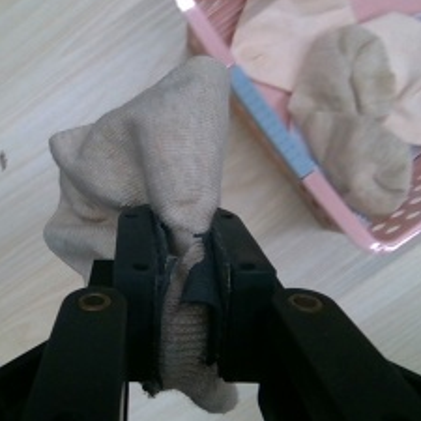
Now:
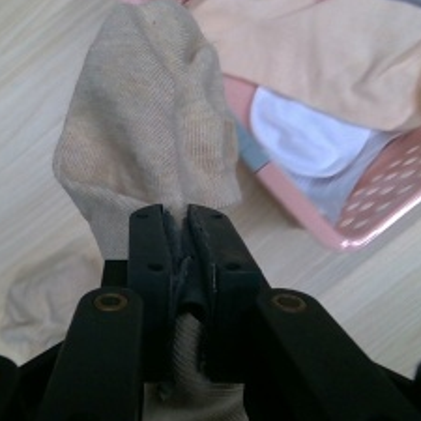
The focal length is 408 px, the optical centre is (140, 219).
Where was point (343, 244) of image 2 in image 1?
[373, 246]
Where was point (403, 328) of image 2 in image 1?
[420, 327]
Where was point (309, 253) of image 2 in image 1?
[338, 254]
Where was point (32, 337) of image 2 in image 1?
hidden
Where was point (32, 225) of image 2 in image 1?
hidden
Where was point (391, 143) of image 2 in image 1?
out of view
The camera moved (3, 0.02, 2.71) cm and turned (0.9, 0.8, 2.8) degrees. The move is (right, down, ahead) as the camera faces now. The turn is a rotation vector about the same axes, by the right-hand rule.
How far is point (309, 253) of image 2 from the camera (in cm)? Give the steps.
Match in image 1: (338, 254)
Lens distortion: small
Corrected for the turn = (338, 254) rotated by (-0.9, -0.8, -2.8) degrees = (333, 251)
Parallax in x = 333 − 309 = 24 px
Pixels from centre = 333 − 140 = 193 px
Depth = (focal length × move right − pixels from centre × move ahead) ÷ parallax = (408 × 3 − 193 × 2.71) ÷ 24 = (1224 − 523.03) ÷ 24 = 700.97 ÷ 24 = 29.2 cm
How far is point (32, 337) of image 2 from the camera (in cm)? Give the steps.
Match in image 1: hidden, so can't triangulate
Depth ≈ 30.1 cm
